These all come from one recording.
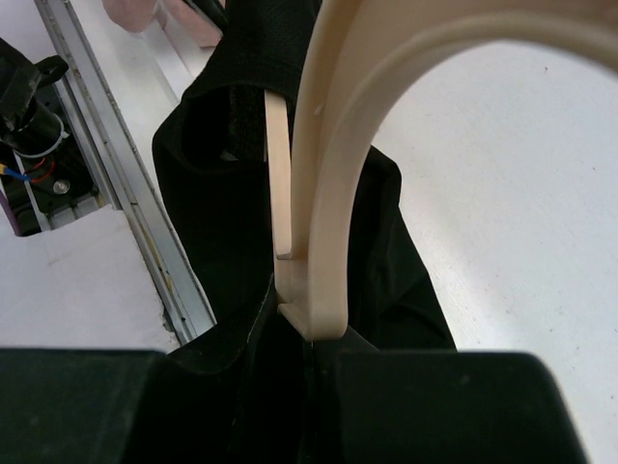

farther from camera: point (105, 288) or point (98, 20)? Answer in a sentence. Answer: As for point (105, 288) and point (98, 20), the farther away is point (98, 20).
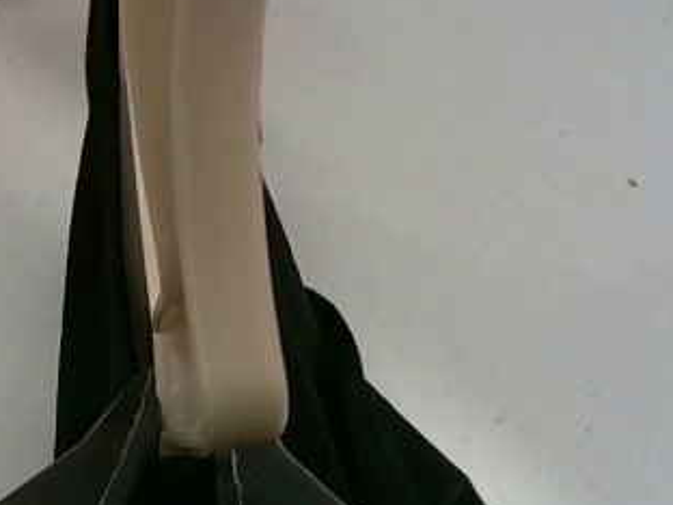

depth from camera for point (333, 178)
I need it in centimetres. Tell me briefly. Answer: Point (333, 178) is at a depth of 54.4 cm.
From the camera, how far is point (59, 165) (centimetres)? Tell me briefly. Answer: The depth at point (59, 165) is 52.5 cm.
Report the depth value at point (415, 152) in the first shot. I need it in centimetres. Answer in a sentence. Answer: The z-distance from the camera to point (415, 152) in the first shot is 46.8 cm.
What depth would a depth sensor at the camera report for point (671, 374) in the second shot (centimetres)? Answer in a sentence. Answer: Measured from the camera, point (671, 374) in the second shot is 49.5 cm away.
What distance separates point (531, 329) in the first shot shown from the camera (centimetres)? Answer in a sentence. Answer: The camera is separated from point (531, 329) in the first shot shown by 40.2 cm.
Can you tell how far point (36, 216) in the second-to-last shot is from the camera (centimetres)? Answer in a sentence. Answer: The range from the camera to point (36, 216) in the second-to-last shot is 44.7 cm.
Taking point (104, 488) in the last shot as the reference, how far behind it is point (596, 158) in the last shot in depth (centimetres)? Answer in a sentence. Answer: Relative to the camera, point (596, 158) in the last shot is deeper than point (104, 488) in the last shot by 48.9 cm.
